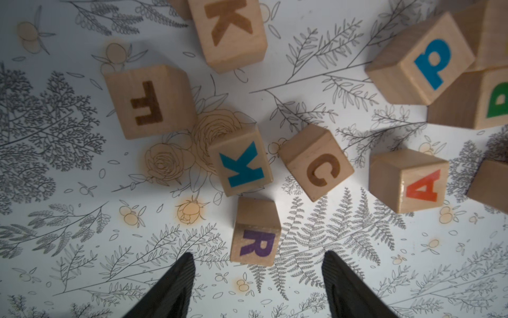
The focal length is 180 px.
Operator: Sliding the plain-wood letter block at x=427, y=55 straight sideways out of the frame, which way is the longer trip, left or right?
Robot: left
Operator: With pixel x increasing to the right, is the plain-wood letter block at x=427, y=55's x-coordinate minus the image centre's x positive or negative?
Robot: positive
